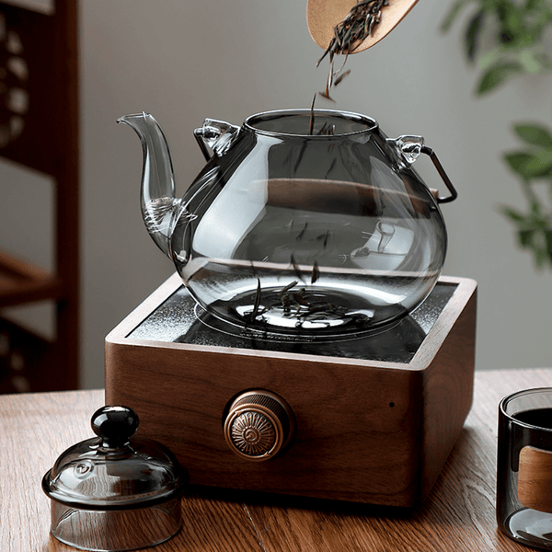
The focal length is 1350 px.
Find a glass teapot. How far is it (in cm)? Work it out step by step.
Position in the image: (298, 223)
Edge pixels: (143, 192), (444, 250)
Size in pixels = √((444 − 143)² + (250 − 192)²) = 307 px
Actual size ≈ 16.1 cm
Distance = focal length × actual size / size in pixels = 1350 × 16.1 / 307 = 70.8 cm
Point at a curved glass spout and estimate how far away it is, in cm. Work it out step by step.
Position in the image: (155, 180)
Edge pixels: (143, 112), (168, 256)
Size in pixels = √((168 − 143)² + (256 − 112)²) = 146 px
Actual size ≈ 8.0 cm
Distance = focal length × actual size / size in pixels = 1350 × 8.0 / 146 = 74.0 cm
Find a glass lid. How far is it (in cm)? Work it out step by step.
Position in the image: (114, 466)
Edge pixels: (44, 476), (186, 470)
Size in pixels = √((186 − 44)² + (476 − 470)²) = 142 px
Actual size ≈ 7.0 cm
Distance = focal length × actual size / size in pixels = 1350 × 7.0 / 142 = 66.5 cm
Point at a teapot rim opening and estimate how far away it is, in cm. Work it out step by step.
Position in the image: (304, 120)
Edge pixels: (244, 122), (378, 124)
Size in pixels = √((378 − 244)² + (124 − 122)²) = 134 px
Actual size ≈ 7.3 cm
Distance = focal length × actual size / size in pixels = 1350 × 7.3 / 134 = 73.5 cm
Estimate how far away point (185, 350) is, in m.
0.701
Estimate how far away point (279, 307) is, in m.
0.721
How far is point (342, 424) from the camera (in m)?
0.690
